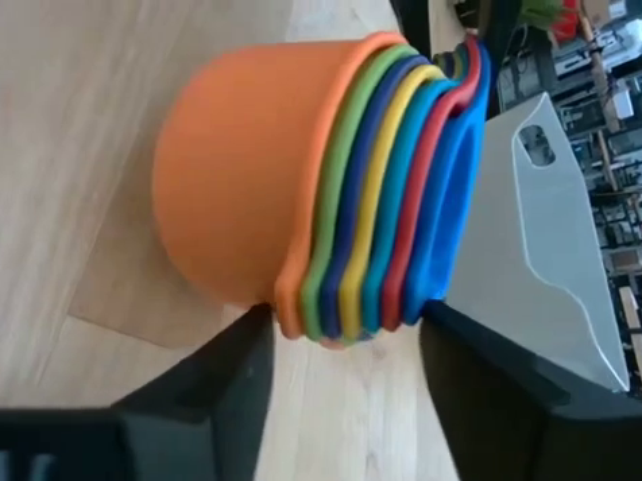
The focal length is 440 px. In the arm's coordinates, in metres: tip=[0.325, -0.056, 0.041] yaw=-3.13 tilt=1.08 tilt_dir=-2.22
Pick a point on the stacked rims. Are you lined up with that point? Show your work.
Stacked rims: at (379, 256)
Spot straight below the gripper: (341, 319)
Error right in the picture ~ -0.014 m, after correcting for the viewing angle (in raw pixels, the point is right of the landing spot)
Error up in the picture ~ 0.007 m
Picture right, in the arm's axes = (cos(yaw), sin(yaw)) = (cos(-3.13), sin(-3.13)) = (-1.000, -0.012)
Picture up, in the arm's axes = (-sin(yaw), cos(yaw)) = (0.012, -1.000)
Move = error right * picture right + error up * picture up = -0.014 * (-1.000, -0.012) + 0.007 * (0.012, -1.000) = (0.014, -0.007) m
Goal = tip + move = (0.325, -0.056) + (0.014, -0.007) = (0.339, -0.063) m
Length of the move = sqrt(0.014**2 + (-0.007)**2) = 0.016 m
Lined up (within 0.02 m)? 0.016 < 0.02, so yes
